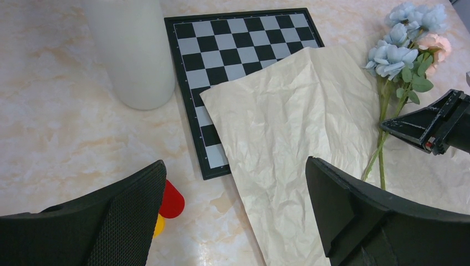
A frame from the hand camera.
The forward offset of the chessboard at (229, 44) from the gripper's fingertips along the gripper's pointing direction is 13.7 inches.
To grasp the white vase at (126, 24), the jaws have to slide left.
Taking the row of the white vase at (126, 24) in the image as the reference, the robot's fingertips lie below it.
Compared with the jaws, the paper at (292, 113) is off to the right.
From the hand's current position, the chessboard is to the left.
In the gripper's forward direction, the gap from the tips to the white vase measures 6.1 inches.
